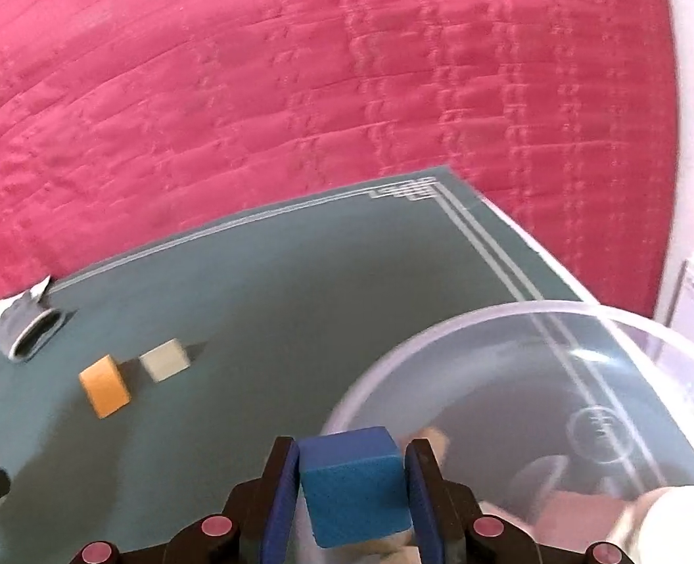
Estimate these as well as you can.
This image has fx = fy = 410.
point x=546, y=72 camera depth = 49 centimetres
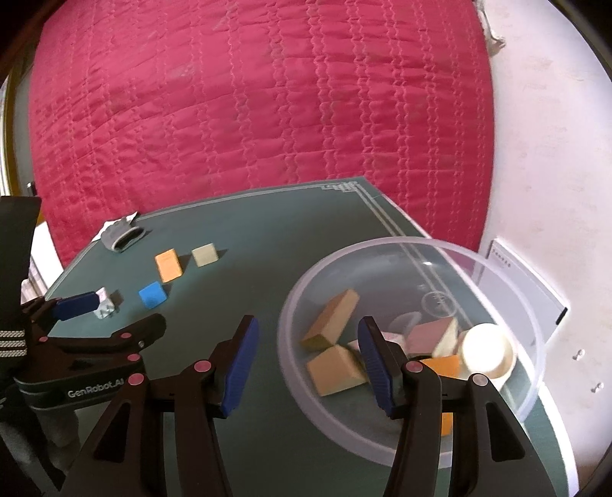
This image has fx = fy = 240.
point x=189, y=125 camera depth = 46 centimetres
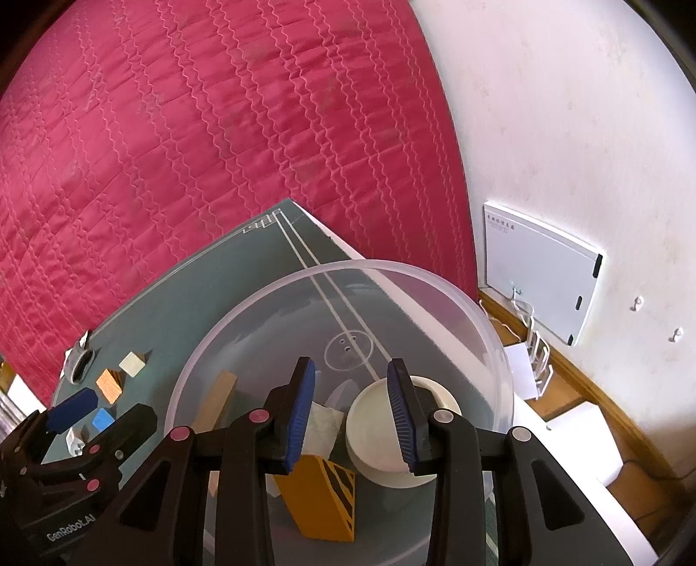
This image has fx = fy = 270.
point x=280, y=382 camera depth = 19 centimetres
